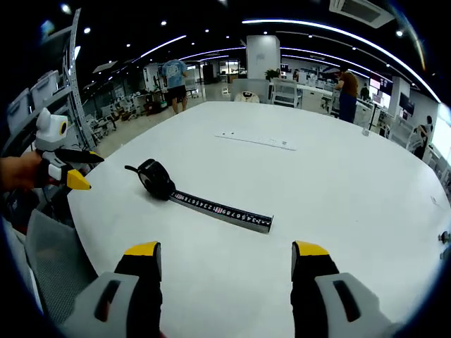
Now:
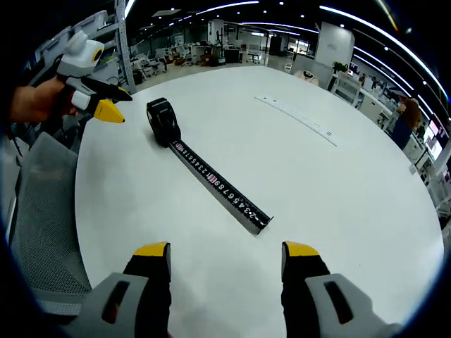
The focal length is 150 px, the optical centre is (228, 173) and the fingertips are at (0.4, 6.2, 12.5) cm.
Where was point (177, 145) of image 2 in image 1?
[176, 195]
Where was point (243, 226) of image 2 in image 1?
[255, 231]
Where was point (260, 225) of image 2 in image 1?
[268, 225]
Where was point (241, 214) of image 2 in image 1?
[252, 224]
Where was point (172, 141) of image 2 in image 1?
[170, 194]
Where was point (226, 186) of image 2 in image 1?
[231, 210]
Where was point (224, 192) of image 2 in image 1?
[232, 215]
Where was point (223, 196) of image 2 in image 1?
[233, 218]
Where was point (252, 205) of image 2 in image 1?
[256, 215]
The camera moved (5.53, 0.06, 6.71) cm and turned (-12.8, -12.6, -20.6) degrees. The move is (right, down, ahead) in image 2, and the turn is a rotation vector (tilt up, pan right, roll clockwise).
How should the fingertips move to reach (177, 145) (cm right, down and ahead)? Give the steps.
Match in image 1: (176, 195)
Lens distortion: small
With the camera's turn undone = (176, 195) rotated by (12.8, 12.6, 20.6) degrees = (212, 149)
Parallax in x = 212 − 177 = 35 px
Pixels from centre = 212 − 228 = -16 px
Depth = (focal length × move right − pixels from centre × move ahead) / parallax = (150 × 5.53 − (-16) × 6.71) / 35 = (829.5 − (-107.36)) / 35 = 936.86 / 35 = 26.8 cm
Right of the camera ≈ -9.6 cm
Down from the camera ≈ -5.4 cm
Offset = (right, down, depth) − fingertips = (-9.6, -5.4, 26.8) − (0.4, 6.2, 12.5) = (-10.0, -11.6, 14.3) cm
Would the fingertips close on that exact spot? no
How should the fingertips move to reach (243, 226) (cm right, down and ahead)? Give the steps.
Match in image 1: (255, 231)
Lens distortion: small
With the camera's turn undone = (255, 231) rotated by (12.8, 12.6, 20.6) degrees = (271, 209)
Parallax in x = 271 − 243 = 28 px
Pixels from centre = 271 − 228 = 43 px
Depth = (focal length × move right − pixels from centre × move ahead) / parallax = (150 × 5.53 − 43 × 6.71) / 28 = (829.5 − 288.53) / 28 = 540.97 / 28 = 19.3 cm
Right of the camera ≈ 2.1 cm
Down from the camera ≈ 7.1 cm
Offset = (right, down, depth) − fingertips = (2.1, 7.1, 19.3) − (0.4, 6.2, 12.5) = (1.7, 0.9, 6.8) cm
Would the fingertips close on that exact spot? no
